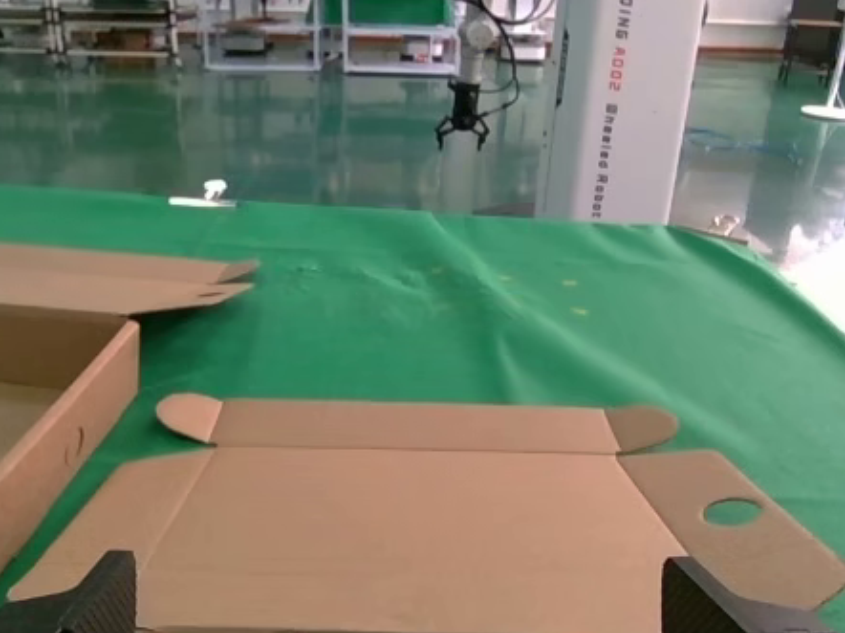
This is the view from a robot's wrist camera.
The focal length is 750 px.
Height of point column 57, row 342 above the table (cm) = 2.7
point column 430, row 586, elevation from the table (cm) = 2.8
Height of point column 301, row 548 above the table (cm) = 1.9
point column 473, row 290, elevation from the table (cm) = 0.0
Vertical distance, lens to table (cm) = 25.1
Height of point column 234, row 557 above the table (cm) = 2.0
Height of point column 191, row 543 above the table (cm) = 1.6
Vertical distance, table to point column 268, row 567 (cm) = 2.3
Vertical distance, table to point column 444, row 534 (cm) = 1.6
